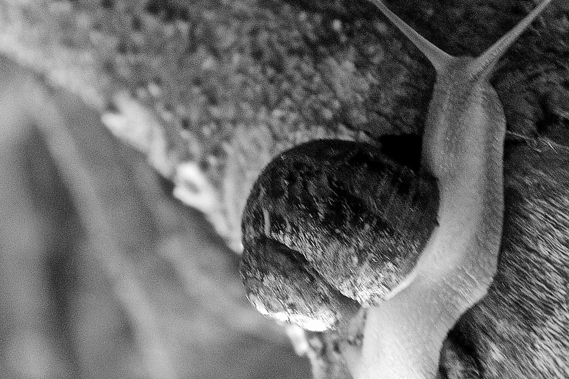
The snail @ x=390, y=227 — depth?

0.133 m

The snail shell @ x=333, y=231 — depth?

0.133 m

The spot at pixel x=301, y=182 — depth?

0.132 m

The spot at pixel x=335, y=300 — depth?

0.138 m

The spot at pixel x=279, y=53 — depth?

0.156 m

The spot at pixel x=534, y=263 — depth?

0.132 m

